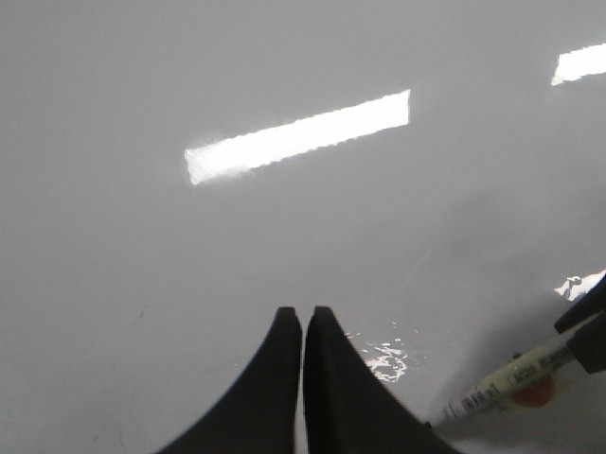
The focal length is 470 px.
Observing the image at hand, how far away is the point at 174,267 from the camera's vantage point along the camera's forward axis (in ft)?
1.013

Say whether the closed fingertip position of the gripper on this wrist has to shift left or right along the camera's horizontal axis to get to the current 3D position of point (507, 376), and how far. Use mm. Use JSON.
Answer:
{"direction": "right", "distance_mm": 120}

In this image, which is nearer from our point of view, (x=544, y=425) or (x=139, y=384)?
(x=139, y=384)

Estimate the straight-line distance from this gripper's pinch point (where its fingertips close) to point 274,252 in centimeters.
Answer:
20.7

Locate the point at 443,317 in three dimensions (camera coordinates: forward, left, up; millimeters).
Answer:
(323, -96, -75)

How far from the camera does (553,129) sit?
39.5cm

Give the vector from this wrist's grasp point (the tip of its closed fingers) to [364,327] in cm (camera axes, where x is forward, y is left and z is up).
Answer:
(19.6, -4.1, -4.7)

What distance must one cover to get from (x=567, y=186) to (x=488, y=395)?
18.9 centimetres

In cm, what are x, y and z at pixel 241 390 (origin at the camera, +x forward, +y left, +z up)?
(7.6, 1.0, -3.0)

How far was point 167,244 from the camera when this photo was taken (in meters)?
0.313

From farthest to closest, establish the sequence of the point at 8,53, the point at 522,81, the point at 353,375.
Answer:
the point at 522,81 > the point at 8,53 > the point at 353,375

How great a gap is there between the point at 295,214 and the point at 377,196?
0.064 meters

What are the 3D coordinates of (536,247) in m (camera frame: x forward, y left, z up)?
(0.352, -0.174, -0.029)

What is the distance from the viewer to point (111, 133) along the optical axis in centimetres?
33.6

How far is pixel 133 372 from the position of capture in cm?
28.3

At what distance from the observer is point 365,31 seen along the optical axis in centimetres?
40.5

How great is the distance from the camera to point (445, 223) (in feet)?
1.142

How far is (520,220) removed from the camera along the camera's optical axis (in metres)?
0.358

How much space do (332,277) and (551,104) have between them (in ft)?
0.820

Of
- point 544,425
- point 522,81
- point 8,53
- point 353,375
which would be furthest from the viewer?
point 522,81

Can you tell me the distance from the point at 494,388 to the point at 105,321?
23.8 cm

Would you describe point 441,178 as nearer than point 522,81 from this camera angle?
Yes

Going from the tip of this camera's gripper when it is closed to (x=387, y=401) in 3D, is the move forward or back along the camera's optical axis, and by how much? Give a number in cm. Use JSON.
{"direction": "back", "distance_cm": 4.1}

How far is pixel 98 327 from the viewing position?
289mm

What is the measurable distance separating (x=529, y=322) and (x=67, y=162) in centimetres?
34.0

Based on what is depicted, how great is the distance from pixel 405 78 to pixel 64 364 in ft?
1.063
